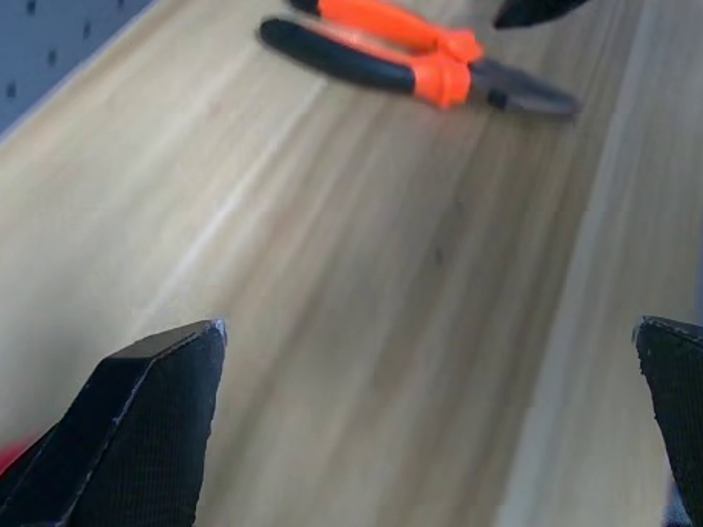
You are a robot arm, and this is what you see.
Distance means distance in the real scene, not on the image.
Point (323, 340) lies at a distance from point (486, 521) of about 8.5 centimetres.
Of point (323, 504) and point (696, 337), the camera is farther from point (323, 504).
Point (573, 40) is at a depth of 34.4 centimetres.
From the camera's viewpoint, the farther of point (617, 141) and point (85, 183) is point (617, 141).
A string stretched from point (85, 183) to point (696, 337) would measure 23.1 centimetres.
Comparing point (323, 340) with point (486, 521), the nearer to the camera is point (486, 521).
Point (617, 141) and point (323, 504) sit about 22.9 centimetres from each other.
